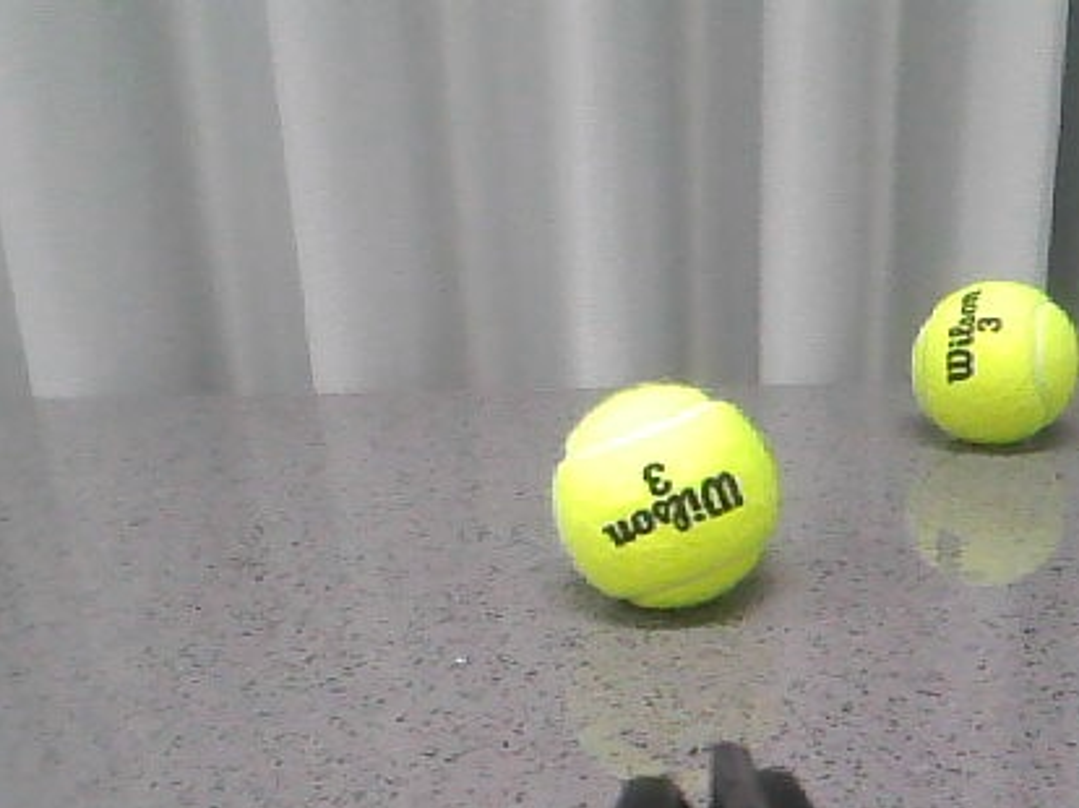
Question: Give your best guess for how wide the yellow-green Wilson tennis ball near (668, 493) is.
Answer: 63 millimetres

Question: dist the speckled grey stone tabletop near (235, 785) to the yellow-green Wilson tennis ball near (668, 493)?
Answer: 127 millimetres

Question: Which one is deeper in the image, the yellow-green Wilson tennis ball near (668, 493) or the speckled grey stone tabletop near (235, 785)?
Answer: the yellow-green Wilson tennis ball

